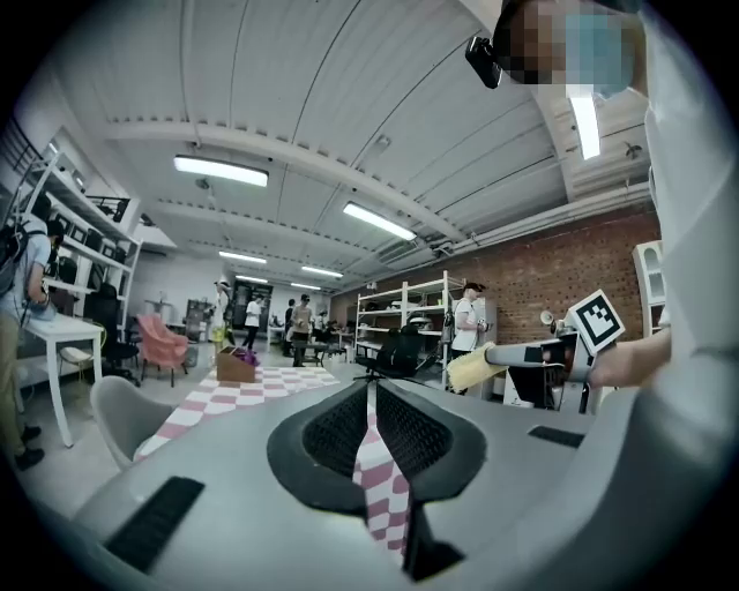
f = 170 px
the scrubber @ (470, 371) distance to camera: 0.22 m
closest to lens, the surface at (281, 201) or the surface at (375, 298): the surface at (281, 201)
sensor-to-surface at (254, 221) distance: 2.88 m
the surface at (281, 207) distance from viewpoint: 2.61 m
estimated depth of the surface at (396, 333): 3.28 m
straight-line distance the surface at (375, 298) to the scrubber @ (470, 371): 4.39 m
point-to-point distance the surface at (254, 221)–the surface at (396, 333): 3.54 m
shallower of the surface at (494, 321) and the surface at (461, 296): the surface at (494, 321)
